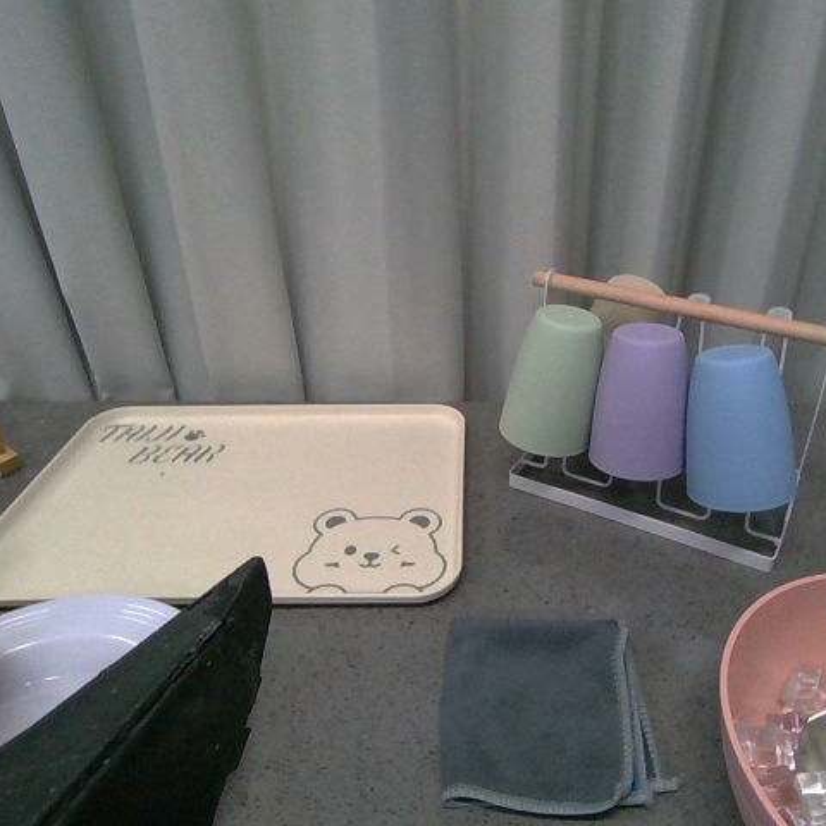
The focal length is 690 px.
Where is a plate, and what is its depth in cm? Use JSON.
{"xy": [43, 649], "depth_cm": 42.9}
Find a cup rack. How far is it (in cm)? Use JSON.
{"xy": [659, 508], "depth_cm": 56.9}
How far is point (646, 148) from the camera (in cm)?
63.7
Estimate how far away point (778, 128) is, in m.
0.615
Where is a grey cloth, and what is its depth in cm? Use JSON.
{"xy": [544, 723], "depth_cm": 39.8}
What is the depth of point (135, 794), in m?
0.067
